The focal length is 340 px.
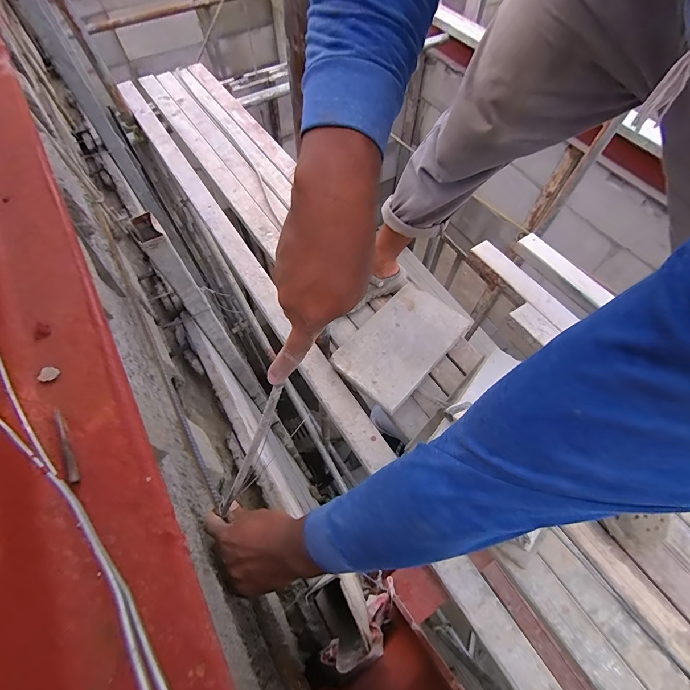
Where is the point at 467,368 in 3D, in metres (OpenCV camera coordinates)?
(0.330, 0.064, 0.927)

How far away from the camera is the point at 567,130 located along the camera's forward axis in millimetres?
552

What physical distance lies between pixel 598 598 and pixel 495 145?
900mm

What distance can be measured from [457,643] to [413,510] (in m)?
2.39

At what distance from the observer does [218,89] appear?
1.62 meters

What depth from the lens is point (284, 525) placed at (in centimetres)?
41.4

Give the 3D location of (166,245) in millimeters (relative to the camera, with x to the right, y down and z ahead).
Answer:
(-336, -188, 645)

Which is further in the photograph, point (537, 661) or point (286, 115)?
point (286, 115)

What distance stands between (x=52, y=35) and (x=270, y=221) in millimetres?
676

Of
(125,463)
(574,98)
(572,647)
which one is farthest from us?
(572,647)

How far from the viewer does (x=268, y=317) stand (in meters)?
1.02

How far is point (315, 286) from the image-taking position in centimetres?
26.6

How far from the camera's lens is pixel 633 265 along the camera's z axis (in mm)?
1849

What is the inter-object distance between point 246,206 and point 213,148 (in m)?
0.36

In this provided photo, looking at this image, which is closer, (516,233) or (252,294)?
(252,294)

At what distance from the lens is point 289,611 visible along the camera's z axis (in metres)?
0.57

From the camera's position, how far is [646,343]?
152mm

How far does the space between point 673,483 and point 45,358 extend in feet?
1.11

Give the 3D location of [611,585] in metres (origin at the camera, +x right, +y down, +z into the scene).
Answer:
(0.537, 0.484, 0.689)

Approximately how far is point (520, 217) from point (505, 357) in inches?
72.75

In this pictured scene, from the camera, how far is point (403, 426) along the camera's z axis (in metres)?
0.87

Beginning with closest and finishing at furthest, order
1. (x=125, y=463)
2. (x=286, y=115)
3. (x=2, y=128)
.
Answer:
(x=125, y=463), (x=2, y=128), (x=286, y=115)
